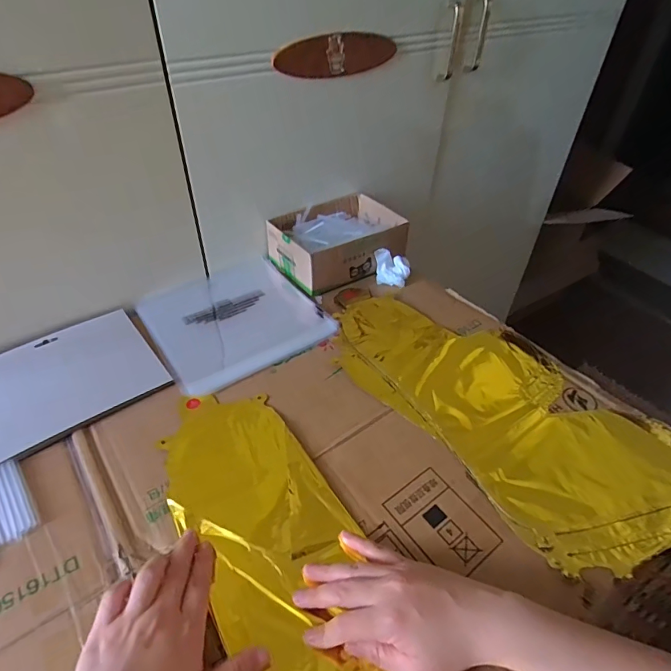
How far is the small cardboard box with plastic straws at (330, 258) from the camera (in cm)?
68.9
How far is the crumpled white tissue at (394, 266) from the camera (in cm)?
66.1
